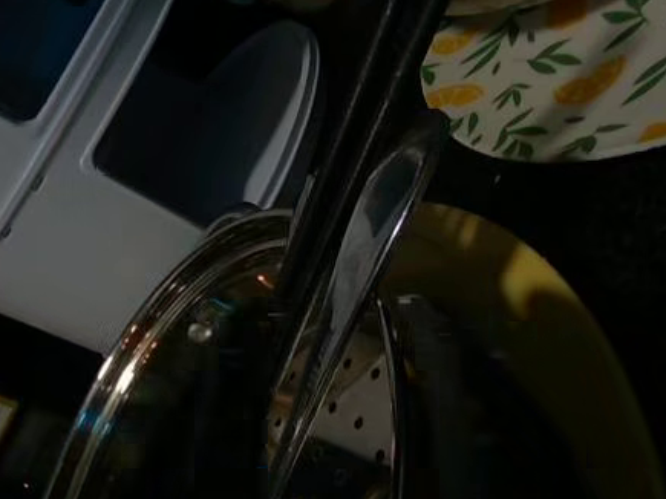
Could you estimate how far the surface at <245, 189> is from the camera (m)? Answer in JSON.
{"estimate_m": 0.307}
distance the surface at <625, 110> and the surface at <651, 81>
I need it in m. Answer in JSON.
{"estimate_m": 0.010}
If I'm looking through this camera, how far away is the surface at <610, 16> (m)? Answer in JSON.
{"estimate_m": 0.188}
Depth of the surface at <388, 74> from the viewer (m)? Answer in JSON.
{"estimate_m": 0.112}
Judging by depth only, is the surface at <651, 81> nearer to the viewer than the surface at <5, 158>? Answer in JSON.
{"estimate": true}
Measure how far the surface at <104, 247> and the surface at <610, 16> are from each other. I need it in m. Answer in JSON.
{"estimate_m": 0.216}
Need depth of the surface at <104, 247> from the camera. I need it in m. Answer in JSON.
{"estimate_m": 0.272}
